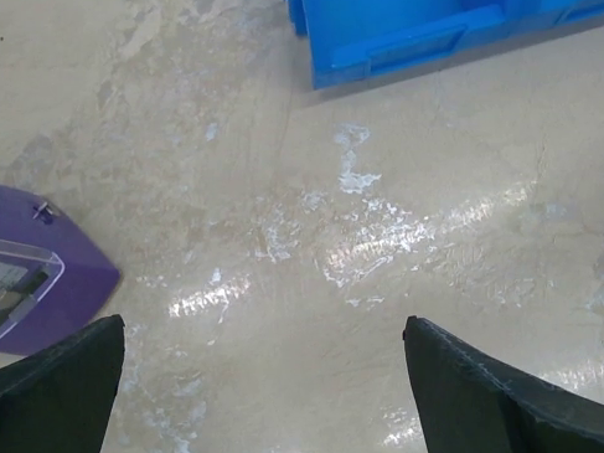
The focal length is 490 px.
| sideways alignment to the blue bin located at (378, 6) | Right 8 cm |
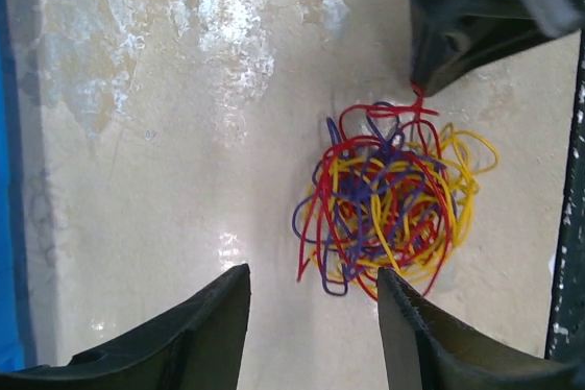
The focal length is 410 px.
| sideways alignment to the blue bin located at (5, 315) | Left 15 cm |
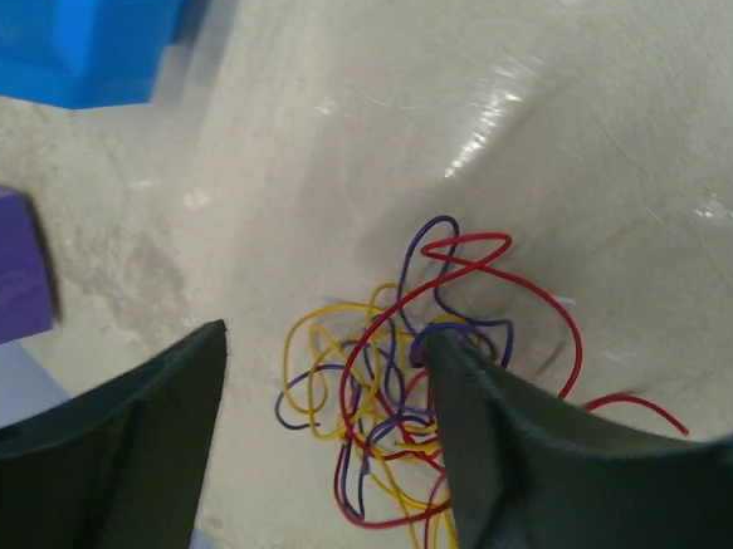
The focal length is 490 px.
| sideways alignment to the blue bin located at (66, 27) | Left 8 cm |
